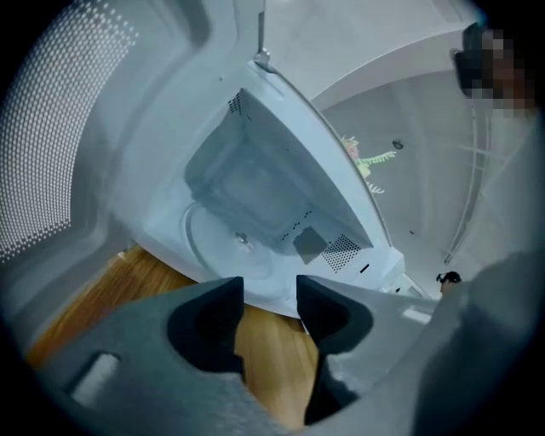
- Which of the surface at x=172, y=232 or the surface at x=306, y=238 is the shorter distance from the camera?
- The surface at x=172, y=232 is closest.
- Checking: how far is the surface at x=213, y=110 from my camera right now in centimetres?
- 8.5 cm from the camera.
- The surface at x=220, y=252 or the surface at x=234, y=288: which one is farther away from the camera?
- Farther: the surface at x=220, y=252
